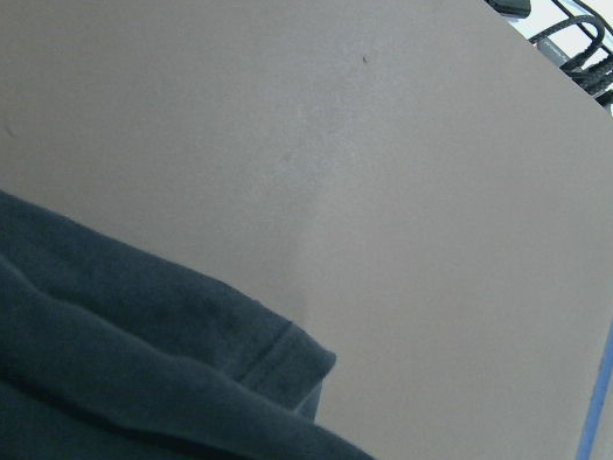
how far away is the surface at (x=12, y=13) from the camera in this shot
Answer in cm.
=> Roughly 20.1cm from the viewpoint.
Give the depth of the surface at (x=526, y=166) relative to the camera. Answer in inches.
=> Roughly 11.9in from the viewpoint.
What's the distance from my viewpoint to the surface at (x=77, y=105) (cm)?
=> Roughly 20.6cm from the viewpoint.
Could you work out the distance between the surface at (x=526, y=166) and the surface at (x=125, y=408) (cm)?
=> The distance is about 23.9cm.
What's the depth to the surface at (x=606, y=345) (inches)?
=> Depth: 12.4in.
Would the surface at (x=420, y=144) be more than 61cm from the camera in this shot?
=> no
